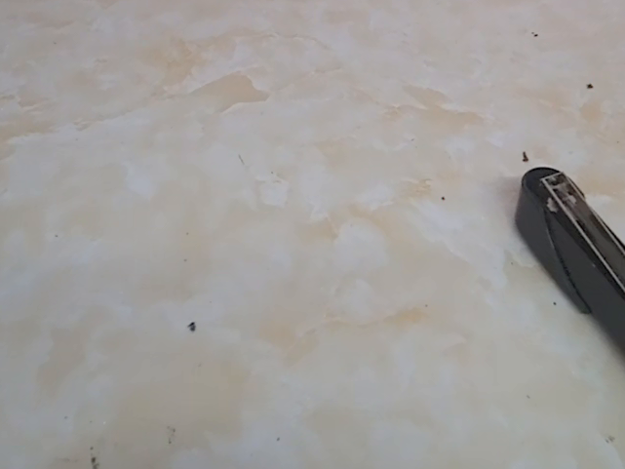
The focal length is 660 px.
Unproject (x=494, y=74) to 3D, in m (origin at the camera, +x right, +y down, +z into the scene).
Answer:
(0.114, -0.094, 0.390)

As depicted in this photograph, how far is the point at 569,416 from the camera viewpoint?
254 mm

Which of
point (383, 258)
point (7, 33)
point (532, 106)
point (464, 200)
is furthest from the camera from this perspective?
point (7, 33)

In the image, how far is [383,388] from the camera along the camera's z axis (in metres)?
0.266

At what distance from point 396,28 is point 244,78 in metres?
0.107

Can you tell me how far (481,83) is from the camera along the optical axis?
1.261 ft

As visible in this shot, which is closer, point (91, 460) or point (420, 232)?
point (91, 460)

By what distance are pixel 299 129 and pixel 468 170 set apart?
3.72 inches

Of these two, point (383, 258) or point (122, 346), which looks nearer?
point (122, 346)

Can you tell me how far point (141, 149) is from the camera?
353 mm

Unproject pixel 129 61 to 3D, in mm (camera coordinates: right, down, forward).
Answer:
(-104, -96, 398)

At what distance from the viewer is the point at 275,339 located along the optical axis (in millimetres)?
281

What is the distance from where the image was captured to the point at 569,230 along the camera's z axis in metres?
0.277

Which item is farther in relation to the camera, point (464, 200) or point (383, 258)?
point (464, 200)

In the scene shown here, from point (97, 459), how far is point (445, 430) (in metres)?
0.126

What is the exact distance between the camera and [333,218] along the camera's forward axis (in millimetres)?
321

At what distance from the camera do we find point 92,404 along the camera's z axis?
26.8 centimetres

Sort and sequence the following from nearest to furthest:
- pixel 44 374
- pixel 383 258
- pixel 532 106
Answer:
pixel 44 374 → pixel 383 258 → pixel 532 106

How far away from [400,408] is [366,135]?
151mm

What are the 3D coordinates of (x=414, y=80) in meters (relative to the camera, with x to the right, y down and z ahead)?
(0.063, -0.088, 0.387)

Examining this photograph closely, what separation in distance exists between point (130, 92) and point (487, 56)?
0.703ft

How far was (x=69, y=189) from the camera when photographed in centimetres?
33.7

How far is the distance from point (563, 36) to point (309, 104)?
7.21 inches
